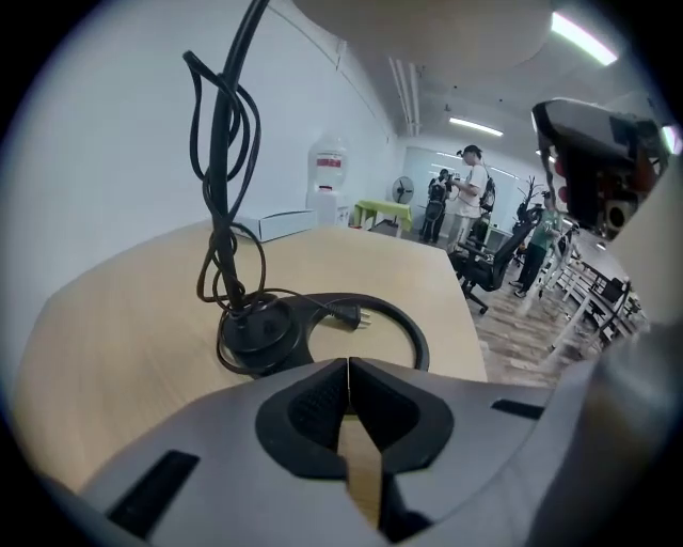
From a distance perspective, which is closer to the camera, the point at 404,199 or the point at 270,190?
the point at 270,190

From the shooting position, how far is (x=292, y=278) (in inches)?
10.64

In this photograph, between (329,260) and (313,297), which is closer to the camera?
(313,297)

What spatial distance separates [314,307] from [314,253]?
20.2cm

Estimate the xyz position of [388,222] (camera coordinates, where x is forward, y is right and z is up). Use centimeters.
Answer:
(423.5, 124.6, 144.4)

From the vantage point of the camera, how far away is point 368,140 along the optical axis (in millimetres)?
2000

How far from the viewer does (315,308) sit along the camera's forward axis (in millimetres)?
186

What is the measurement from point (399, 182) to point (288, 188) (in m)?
3.83

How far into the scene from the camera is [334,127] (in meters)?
1.25

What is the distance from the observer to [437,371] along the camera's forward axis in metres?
0.14

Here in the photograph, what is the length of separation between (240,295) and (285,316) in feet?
0.17

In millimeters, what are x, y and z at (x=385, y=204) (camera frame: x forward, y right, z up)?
(1858, 517, 870)

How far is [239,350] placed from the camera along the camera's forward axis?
12.0cm

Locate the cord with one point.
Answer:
(219,160)

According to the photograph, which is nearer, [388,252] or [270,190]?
[388,252]

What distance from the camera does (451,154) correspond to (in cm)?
314.5

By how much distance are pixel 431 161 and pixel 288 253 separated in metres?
4.96

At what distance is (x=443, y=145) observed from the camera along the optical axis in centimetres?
314.7
